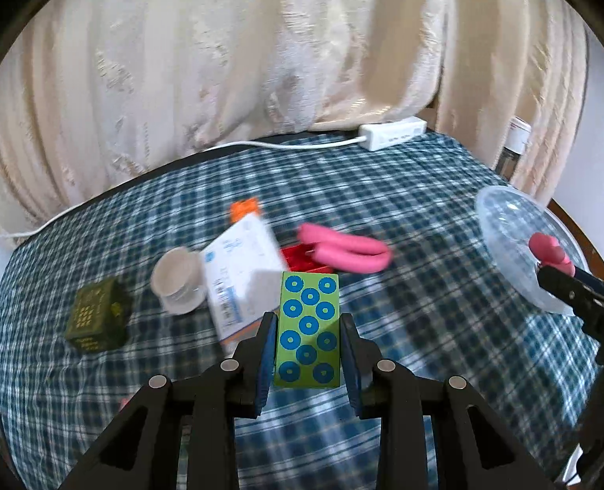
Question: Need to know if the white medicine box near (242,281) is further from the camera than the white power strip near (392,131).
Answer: No

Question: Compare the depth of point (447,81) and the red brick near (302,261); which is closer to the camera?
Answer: The red brick near (302,261)

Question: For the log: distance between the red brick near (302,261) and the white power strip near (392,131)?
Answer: Around 343 millimeters

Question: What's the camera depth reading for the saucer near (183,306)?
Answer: Around 189 millimeters

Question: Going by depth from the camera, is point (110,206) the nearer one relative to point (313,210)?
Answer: No

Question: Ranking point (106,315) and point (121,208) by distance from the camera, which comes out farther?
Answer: Point (121,208)

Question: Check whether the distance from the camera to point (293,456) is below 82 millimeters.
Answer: No

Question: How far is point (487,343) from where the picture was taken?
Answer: Around 155 millimeters

